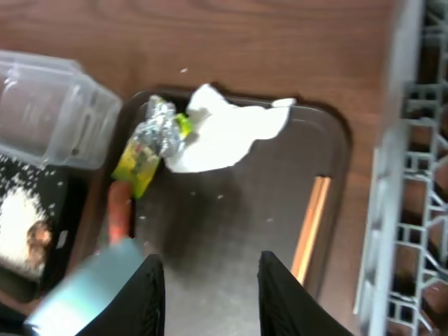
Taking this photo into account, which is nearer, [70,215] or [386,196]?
[386,196]

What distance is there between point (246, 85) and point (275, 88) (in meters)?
0.037

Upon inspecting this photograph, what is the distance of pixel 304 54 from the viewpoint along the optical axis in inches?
13.99

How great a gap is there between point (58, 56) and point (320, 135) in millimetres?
460

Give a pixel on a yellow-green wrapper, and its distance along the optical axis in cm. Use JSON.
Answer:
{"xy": [136, 159], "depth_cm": 39.3}

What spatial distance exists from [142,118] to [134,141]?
0.147ft

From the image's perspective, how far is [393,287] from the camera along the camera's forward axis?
0.278 meters

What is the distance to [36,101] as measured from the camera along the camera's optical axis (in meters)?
0.506

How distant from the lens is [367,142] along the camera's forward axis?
31.3cm

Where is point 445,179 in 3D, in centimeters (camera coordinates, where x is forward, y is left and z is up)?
(28.1, -20.3, -1.1)

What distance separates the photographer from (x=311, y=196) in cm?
31.9

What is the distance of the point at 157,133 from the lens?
372 millimetres

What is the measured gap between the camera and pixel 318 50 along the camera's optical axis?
0.350 m

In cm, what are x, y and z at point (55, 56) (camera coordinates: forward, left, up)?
(51.4, 29.3, 19.4)

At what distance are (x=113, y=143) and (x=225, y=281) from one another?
0.242m

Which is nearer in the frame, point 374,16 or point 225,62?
point 374,16

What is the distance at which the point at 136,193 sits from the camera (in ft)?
1.296

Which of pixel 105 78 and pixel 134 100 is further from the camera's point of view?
pixel 105 78
